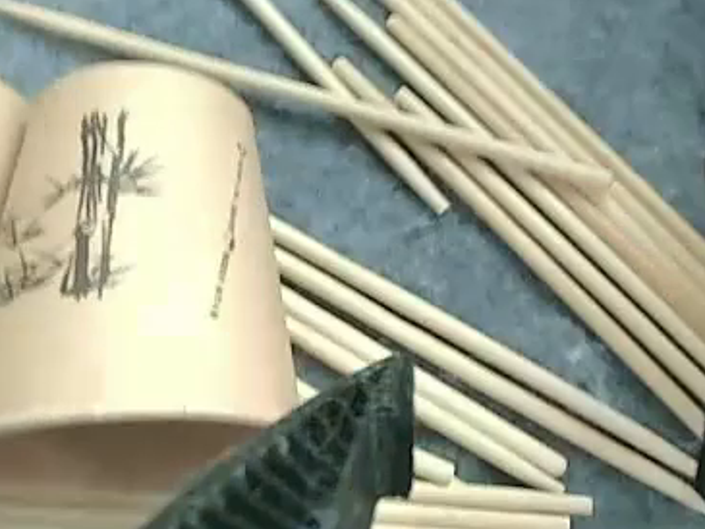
depth reading for the point at (389, 342): 24.6 centimeters
the point at (344, 412) ↔ the point at (466, 116) distance: 16.1 centimeters
the point at (671, 230) depth from viewpoint: 24.9 centimeters
farther from lens, the point at (524, 383) or the point at (344, 412): the point at (524, 383)
sensor-to-point at (257, 526) distance: 9.6 centimeters
camera-to-point at (458, 111) distance: 26.1 centimeters
the point at (257, 526)–the point at (458, 111) distance: 18.5 centimeters
true distance the point at (671, 230) to the point at (524, 383): 6.4 centimeters
